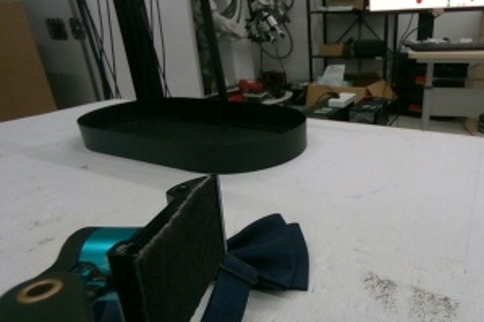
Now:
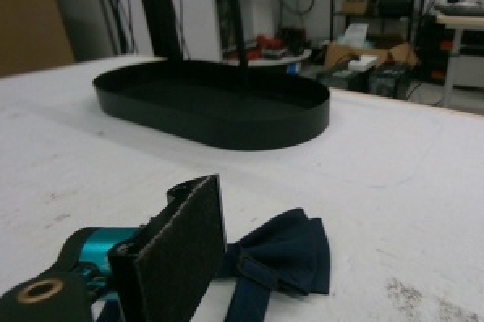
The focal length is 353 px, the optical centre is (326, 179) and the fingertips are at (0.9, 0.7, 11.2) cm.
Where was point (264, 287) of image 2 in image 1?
[244, 281]
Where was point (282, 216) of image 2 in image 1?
[261, 220]
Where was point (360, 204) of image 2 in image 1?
[337, 212]
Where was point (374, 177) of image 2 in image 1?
[350, 188]
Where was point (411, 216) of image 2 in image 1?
[386, 219]
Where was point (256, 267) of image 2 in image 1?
[237, 262]
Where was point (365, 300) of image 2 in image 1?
[342, 292]
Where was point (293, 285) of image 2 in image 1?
[273, 281]
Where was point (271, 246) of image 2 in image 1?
[252, 248]
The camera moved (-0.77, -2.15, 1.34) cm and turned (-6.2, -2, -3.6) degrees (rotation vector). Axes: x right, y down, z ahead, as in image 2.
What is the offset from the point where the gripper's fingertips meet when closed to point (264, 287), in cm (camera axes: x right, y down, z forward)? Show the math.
Same point in image 1: (244, 281)
Lens distortion: small
Corrected for the turn = (244, 281) rotated by (6.2, 2, 3.6) degrees = (254, 235)
Disparity in y = 235 - 287 = -52 px
Pixels from centre = 235 - 179 = 56 px
Depth = (focal length * move down - pixels from centre * move ahead) / disparity = (353 * (-2.15) - 56 * 1.34) / (-52) = (-758.95 - 75.04) / (-52) = -833.99 / (-52) = 16.0 cm
Right of the camera = (x - centre x) * depth / focal length = (264 - 326) * 16.0 / 353 = -2.8 cm
Down from the camera = (y - centre y) * depth / focal length = (287 - 179) * 16.0 / 353 = 4.9 cm
From the fingertips = (right, down, depth) - fingertips = (-2.8, 4.9, 16.0) - (0.9, 0.7, 11.2) = (-3.7, 4.2, 4.8) cm
Between the fingers? no
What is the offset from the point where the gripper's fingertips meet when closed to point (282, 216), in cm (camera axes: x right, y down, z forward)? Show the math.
Same point in image 1: (261, 220)
Lens distortion: small
Corrected for the turn = (261, 220) rotated by (6.2, 2, 3.6) degrees = (273, 178)
Disparity in y = 178 - 216 = -38 px
Pixels from centre = 178 - 179 = -1 px
Depth = (focal length * move down - pixels from centre * move ahead) / disparity = (353 * (-2.15) - (-1) * 1.34) / (-38) = (-758.95 - (-1.34)) / (-38) = -757.61 / (-38) = 19.9 cm
Right of the camera = (x - centre x) * depth / focal length = (282 - 326) * 19.9 / 353 = -2.5 cm
Down from the camera = (y - centre y) * depth / focal length = (216 - 179) * 19.9 / 353 = 2.1 cm
From the fingertips = (right, down, depth) - fingertips = (-2.5, 2.1, 19.9) - (0.9, 0.7, 11.2) = (-3.4, 1.4, 8.7) cm
Between the fingers? no
